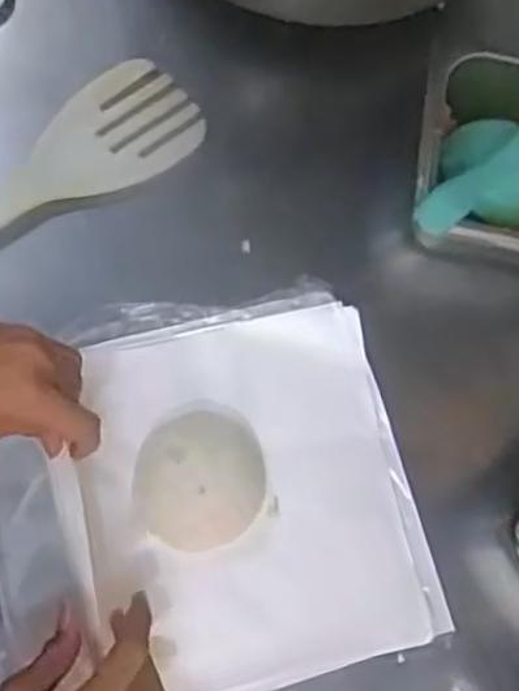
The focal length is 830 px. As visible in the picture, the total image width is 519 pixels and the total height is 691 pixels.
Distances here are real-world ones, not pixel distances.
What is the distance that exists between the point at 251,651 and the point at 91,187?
0.365 metres

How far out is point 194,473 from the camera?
1.848 ft

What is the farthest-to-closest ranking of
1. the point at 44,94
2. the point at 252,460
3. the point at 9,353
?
the point at 44,94, the point at 252,460, the point at 9,353

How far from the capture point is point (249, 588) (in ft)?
1.951

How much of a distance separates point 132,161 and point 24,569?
0.322 meters

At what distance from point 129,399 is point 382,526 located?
0.207m

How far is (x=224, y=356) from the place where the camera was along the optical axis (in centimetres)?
62.4

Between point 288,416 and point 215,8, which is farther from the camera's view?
point 215,8

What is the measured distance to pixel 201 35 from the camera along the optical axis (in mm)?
724

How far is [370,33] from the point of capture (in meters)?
0.733

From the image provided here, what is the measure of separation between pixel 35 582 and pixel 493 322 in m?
0.446

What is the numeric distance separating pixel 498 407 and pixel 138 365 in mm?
319

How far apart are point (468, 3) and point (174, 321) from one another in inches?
14.84

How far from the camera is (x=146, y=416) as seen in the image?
61.2 centimetres

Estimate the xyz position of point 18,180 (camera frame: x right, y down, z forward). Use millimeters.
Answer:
(-186, -128, 628)

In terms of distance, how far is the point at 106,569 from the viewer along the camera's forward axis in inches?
22.96

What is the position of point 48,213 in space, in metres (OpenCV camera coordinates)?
(-0.164, -0.103, 0.634)

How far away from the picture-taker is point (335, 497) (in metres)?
0.618

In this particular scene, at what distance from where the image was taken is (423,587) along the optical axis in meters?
0.611

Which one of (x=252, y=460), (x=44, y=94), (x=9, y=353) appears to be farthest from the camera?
(x=44, y=94)

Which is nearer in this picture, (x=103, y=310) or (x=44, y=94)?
(x=103, y=310)

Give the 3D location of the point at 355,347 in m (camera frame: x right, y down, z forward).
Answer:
(0.072, 0.001, 0.627)
